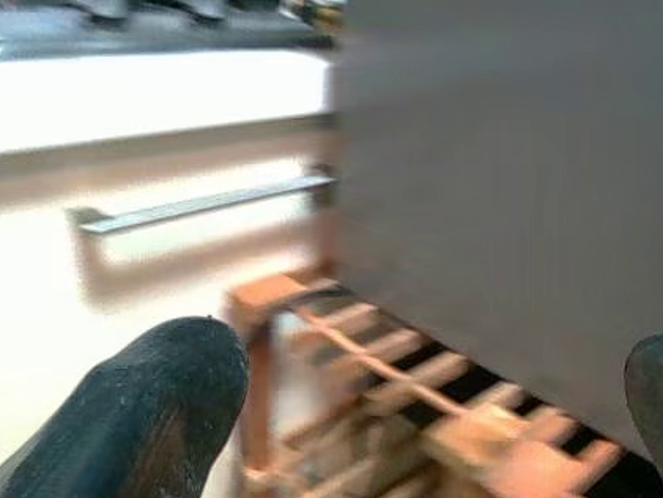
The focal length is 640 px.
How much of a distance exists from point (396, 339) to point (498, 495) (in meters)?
0.134

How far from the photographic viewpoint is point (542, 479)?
0.314 m

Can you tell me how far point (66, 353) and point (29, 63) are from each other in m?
0.174

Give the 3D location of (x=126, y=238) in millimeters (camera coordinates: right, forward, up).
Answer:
(-125, 408, 6)

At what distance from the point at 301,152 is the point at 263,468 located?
28.2cm

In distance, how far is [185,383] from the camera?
0.256 ft

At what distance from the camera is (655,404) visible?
89 millimetres

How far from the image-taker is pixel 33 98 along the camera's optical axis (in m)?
0.339

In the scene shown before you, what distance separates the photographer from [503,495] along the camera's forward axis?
32.6cm

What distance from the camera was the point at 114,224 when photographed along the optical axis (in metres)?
0.394

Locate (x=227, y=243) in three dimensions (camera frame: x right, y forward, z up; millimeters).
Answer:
(-72, 458, 3)

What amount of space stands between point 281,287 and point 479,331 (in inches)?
5.82

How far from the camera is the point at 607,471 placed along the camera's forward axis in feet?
1.071

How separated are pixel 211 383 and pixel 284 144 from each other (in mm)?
378

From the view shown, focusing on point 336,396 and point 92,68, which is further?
point 336,396

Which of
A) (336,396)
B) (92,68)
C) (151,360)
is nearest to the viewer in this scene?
(151,360)

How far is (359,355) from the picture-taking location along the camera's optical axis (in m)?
0.419

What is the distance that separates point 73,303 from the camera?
40.1 centimetres

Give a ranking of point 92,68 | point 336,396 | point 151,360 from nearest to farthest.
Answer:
point 151,360
point 92,68
point 336,396

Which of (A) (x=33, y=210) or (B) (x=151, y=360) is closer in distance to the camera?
(B) (x=151, y=360)

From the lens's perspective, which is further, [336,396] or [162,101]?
[336,396]

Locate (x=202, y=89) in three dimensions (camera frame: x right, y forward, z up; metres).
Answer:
(-0.076, 0.397, 0.095)
